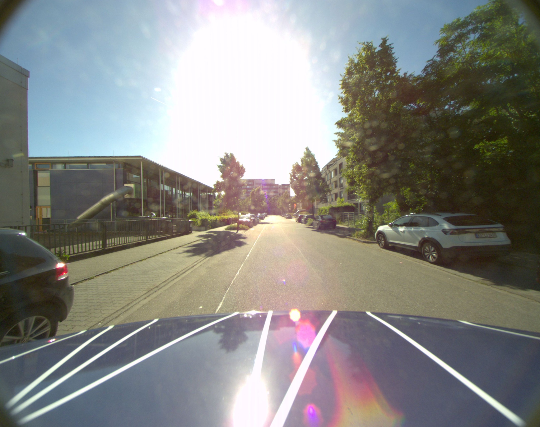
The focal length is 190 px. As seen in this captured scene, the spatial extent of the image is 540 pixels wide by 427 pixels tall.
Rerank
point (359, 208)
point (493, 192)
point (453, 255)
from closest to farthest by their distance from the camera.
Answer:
point (453, 255) < point (493, 192) < point (359, 208)

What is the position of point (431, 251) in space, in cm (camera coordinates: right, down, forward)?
(475, 112, 555)

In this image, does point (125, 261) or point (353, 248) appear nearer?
point (125, 261)

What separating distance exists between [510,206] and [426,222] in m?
3.61

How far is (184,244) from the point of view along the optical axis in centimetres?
1020

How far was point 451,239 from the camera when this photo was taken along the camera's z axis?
512cm

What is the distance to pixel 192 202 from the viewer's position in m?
32.0

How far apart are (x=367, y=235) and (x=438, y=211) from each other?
3.55 m

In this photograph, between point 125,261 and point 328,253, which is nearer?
point 125,261

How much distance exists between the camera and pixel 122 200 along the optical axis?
18.4m

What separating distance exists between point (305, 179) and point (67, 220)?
2633cm

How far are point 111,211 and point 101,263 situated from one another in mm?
15870

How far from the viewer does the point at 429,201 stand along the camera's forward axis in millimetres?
11050

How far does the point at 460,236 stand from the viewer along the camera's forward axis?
5.00m

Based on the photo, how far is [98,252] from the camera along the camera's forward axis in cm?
713

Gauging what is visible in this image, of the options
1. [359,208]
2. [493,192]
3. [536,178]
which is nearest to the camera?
[536,178]

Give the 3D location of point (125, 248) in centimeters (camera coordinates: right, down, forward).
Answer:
(-633, 153, 837)

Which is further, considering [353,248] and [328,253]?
[353,248]

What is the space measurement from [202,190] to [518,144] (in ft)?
137

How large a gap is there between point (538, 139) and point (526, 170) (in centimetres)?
130

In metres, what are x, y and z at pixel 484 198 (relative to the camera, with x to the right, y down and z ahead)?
(8.45, -0.58, 7.47)

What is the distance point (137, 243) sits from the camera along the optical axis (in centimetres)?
1054

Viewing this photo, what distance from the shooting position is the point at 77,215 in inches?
728
